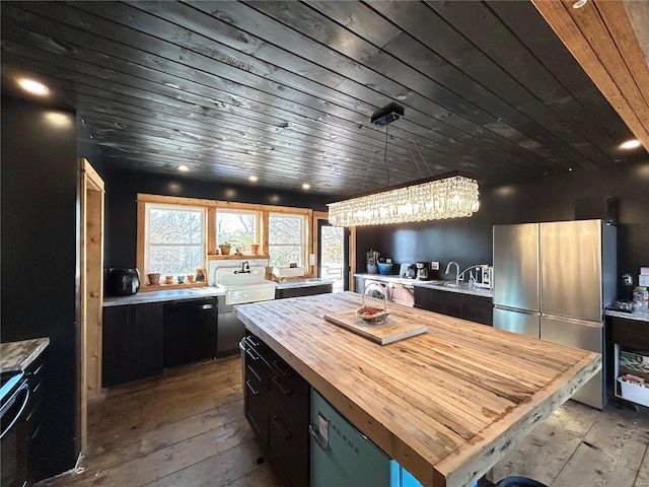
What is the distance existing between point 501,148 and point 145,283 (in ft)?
14.6

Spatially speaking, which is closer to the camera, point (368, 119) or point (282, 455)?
point (282, 455)

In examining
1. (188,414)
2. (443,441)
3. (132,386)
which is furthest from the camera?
(132,386)

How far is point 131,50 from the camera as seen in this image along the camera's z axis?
4.16ft

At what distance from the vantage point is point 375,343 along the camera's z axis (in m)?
1.62

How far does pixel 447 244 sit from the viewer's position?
4.63 metres

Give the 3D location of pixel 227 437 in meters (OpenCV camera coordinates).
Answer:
(-0.77, 1.54, 2.13)

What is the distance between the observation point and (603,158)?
2809 mm

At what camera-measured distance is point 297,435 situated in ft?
4.88

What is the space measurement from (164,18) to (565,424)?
3894 mm

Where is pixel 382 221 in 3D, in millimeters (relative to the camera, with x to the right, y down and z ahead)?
(508, -190, 2340)

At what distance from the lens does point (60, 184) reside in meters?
1.78

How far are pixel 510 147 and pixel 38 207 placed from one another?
3741 mm

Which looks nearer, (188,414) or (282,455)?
(282,455)

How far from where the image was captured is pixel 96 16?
1.08 meters

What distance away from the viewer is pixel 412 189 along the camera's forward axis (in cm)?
200

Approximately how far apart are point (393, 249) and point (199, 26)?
5018 millimetres

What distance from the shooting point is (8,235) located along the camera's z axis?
1662 millimetres

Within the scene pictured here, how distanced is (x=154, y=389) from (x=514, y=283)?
418 centimetres

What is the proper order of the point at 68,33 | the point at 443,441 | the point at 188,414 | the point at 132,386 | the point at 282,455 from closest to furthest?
the point at 443,441
the point at 68,33
the point at 282,455
the point at 188,414
the point at 132,386

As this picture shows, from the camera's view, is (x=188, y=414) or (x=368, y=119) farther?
(x=188, y=414)

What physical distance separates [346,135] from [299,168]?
3.79 feet

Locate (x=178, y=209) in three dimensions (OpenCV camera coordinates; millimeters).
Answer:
(-2100, -490, 3875)
